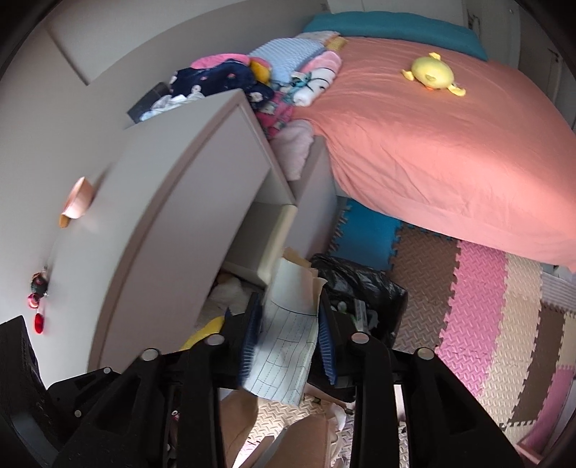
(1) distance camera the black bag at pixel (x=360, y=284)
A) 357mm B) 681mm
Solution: B
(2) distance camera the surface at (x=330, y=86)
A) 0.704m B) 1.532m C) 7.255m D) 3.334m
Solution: A
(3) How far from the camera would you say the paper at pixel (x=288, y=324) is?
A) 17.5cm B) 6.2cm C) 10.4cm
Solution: C
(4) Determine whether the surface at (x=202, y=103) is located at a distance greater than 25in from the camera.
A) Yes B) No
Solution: B
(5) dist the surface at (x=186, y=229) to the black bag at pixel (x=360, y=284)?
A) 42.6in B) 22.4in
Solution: B
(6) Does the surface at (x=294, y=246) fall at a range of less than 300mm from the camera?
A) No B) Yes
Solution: A
